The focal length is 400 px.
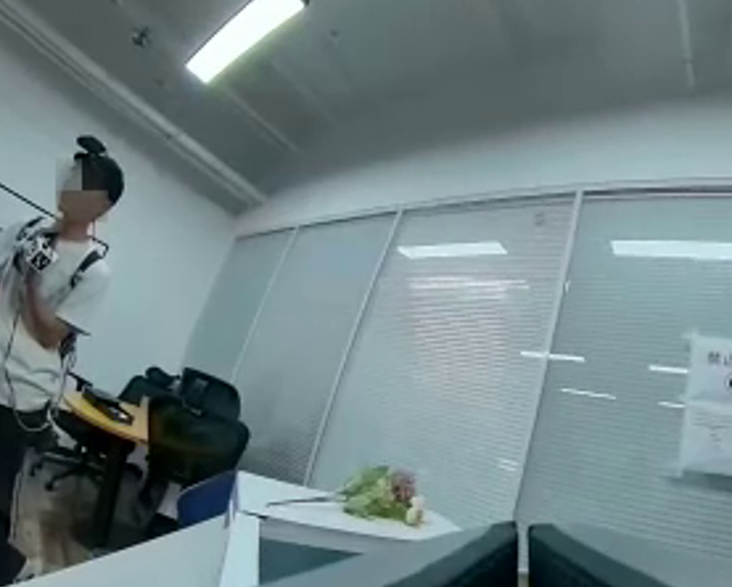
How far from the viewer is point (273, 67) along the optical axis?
3763mm

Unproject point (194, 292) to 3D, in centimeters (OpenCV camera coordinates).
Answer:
(-177.2, -2.5, 430.5)

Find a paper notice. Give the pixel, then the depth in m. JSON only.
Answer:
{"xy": [730, 419], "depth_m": 0.865}

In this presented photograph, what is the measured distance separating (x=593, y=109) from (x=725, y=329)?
145.5 cm

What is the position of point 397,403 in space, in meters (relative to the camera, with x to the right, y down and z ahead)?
(0.138, 0.536, 1.944)

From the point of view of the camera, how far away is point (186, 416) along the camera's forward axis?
199.9cm

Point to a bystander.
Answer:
(9,358)

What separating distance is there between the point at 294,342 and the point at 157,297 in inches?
79.82

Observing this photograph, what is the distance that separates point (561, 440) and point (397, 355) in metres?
0.987

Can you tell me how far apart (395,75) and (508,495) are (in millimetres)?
3221

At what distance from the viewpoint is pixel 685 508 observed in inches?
34.32

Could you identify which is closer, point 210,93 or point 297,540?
point 297,540

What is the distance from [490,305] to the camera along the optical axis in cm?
177.9

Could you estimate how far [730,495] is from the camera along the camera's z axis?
0.782 m

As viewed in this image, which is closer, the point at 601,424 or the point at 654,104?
the point at 601,424

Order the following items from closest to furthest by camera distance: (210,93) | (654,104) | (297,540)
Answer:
1. (297,540)
2. (654,104)
3. (210,93)

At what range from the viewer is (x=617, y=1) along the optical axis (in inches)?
68.70

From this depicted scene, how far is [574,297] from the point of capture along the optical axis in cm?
147.7

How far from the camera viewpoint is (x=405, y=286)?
2.246 metres
